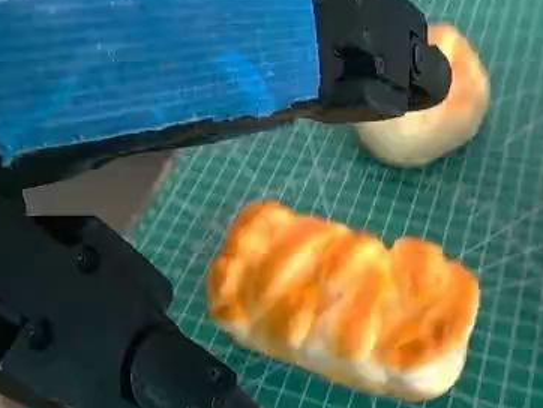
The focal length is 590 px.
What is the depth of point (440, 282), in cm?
22.1
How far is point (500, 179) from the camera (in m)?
0.303
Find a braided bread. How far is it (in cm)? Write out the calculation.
Location: (347, 315)
Edge pixels: (211, 268), (469, 335)
Size in the image = √((469 - 211)² + (335 - 268)²) = 267 px
Actual size ≈ 10.5 cm
Distance from the camera = focal length × actual size / size in the image = 590 × 10.5 / 267 = 23.2 cm
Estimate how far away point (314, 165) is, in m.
0.323
